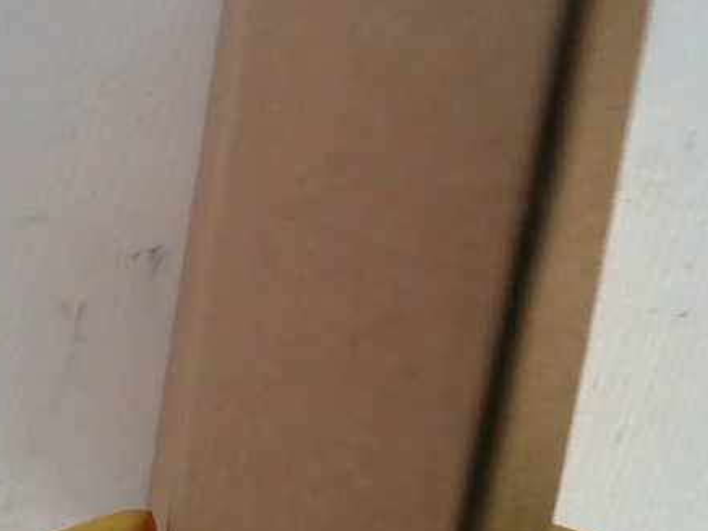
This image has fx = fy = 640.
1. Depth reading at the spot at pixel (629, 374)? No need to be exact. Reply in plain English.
Measured from the camera, the spot at pixel (629, 374) is 0.19 metres away.
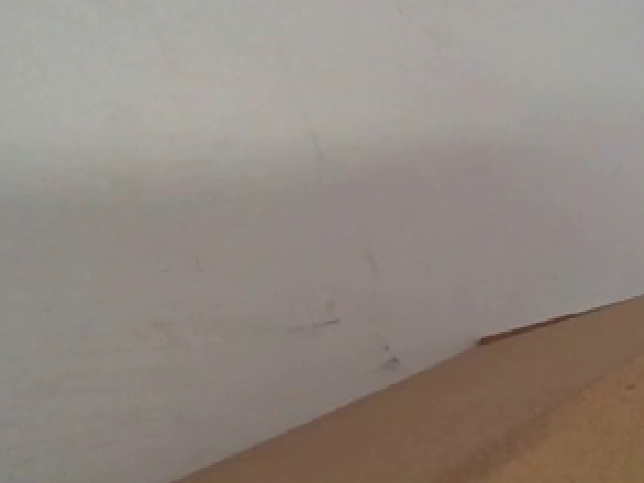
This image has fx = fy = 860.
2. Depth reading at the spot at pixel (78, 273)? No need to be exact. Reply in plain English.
Measured from the camera, the spot at pixel (78, 273) is 0.18 metres away.
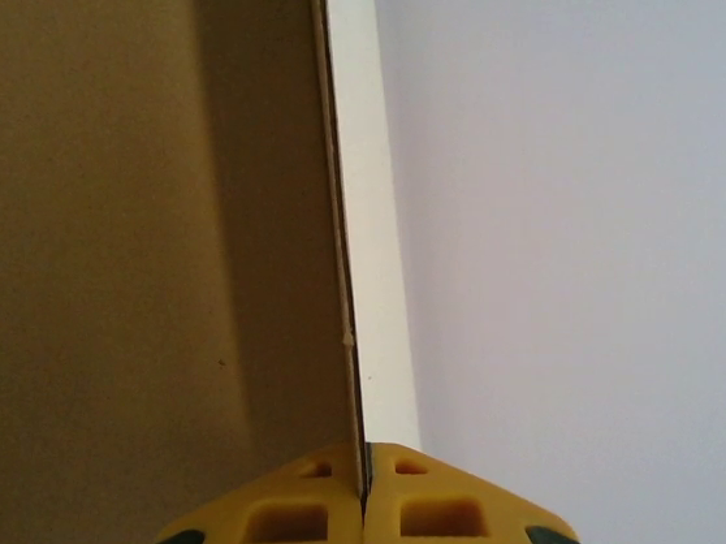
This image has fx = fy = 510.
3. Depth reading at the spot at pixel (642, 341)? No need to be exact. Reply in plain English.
Measured from the camera, the spot at pixel (642, 341) is 0.46 metres away.
